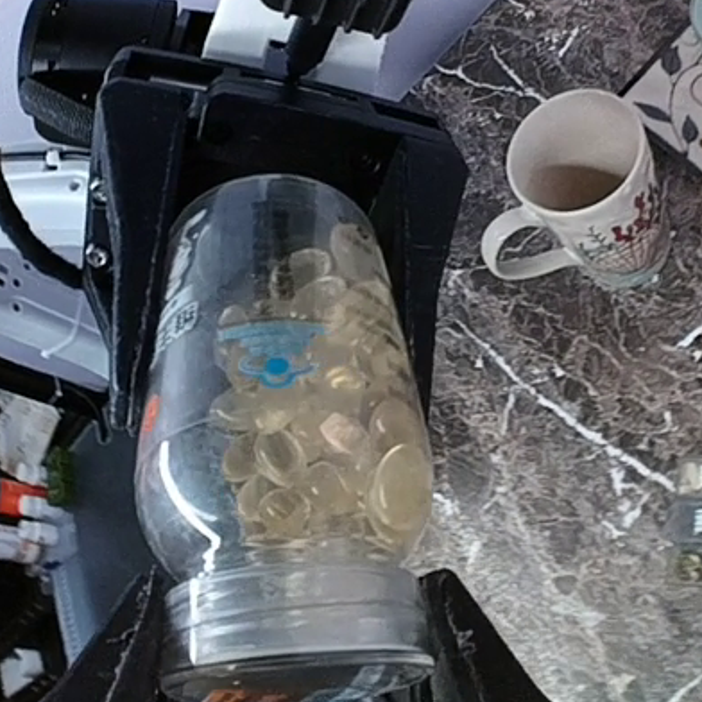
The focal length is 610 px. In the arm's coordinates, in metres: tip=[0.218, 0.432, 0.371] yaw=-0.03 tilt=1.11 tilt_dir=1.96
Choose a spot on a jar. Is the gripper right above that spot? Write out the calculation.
Jar: at (283, 495)
Going straight down, the gripper lands at: (294, 600)
Offset right in the image ~ 0.016 m
Offset up in the image ~ 0.013 m
Image right, in the arm's axes = (cos(yaw), sin(yaw)) = (cos(-0.03), sin(-0.03)) = (1.000, -0.030)
Image up, in the arm's axes = (-sin(yaw), cos(yaw)) = (0.030, 1.000)
Move = offset right * image right + offset up * image up = 0.016 * (1.000, -0.030) + 0.013 * (0.030, 1.000) = (0.016, 0.013) m
Goal = tip + move = (0.218, 0.432) + (0.016, 0.013) = (0.234, 0.445) m
Length of the move = sqrt(0.016**2 + 0.013**2) = 0.021 m
Lined up (within 0.02 m)? 0.021 >= 0.02, so no
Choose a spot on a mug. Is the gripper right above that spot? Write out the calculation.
Mug: at (579, 167)
Going straight down, the gripper lands at: (294, 600)
Offset right in the image ~ 0.032 m
Offset up in the image ~ 0.264 m
Image right, in the arm's axes = (cos(yaw), sin(yaw)) = (cos(-0.03), sin(-0.03)) = (1.000, -0.030)
Image up, in the arm's axes = (-sin(yaw), cos(yaw)) = (0.030, 1.000)
Move = offset right * image right + offset up * image up = 0.032 * (1.000, -0.030) + 0.264 * (0.030, 1.000) = (0.040, 0.263) m
Goal = tip + move = (0.218, 0.432) + (0.040, 0.263) = (0.258, 0.695) m
Length of the move = sqrt(0.040**2 + 0.263**2) = 0.266 m
Lined up (within 0.02 m)? 0.266 >= 0.02, so no
